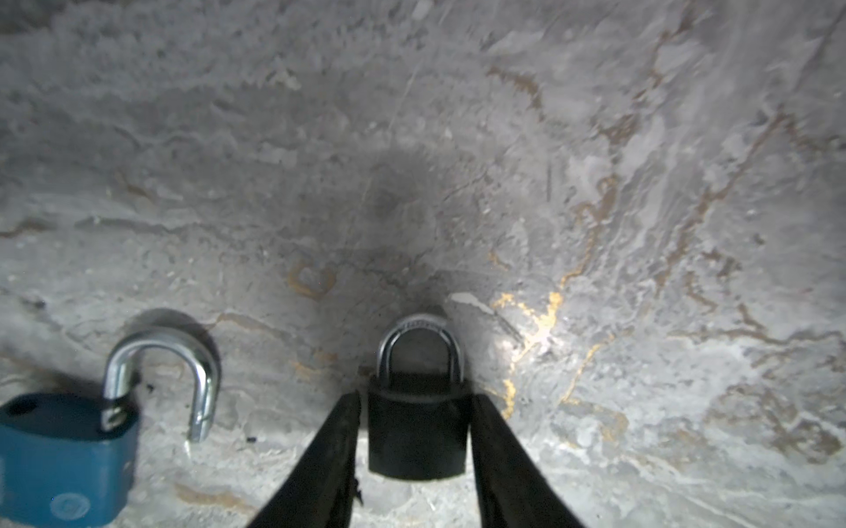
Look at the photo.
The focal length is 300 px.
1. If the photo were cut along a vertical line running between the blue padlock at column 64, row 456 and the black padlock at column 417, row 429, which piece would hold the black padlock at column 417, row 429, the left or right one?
Right.
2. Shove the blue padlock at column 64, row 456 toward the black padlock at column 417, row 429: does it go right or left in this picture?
Right.
